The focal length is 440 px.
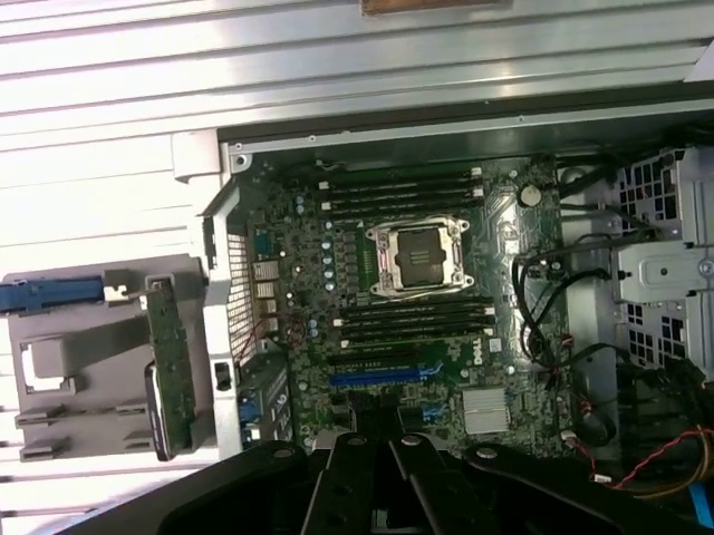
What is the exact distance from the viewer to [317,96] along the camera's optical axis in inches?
18.34

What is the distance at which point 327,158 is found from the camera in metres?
0.38

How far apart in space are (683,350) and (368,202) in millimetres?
305

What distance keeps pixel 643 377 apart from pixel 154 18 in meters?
0.60

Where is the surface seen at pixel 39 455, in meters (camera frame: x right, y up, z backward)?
(-0.335, -0.194, -0.459)

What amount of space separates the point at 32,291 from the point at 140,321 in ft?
0.40

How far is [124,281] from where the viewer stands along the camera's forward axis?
46.0 centimetres

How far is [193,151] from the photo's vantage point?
297 millimetres

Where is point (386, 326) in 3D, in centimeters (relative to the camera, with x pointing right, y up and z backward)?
(3.1, -5.4, -44.5)

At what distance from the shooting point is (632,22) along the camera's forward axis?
44.8cm

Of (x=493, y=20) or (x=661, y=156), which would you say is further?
(x=493, y=20)

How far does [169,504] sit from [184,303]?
41.3 centimetres

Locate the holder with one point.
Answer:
[66,379]

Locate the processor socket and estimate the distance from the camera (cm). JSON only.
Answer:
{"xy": [417, 255], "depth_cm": 44.1}

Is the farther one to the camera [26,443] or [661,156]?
[26,443]

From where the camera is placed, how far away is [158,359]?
397 millimetres

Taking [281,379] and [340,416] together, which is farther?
[340,416]

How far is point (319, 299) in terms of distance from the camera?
0.45 m

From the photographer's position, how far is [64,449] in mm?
475

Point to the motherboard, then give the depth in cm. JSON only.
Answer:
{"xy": [424, 334], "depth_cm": 44.5}
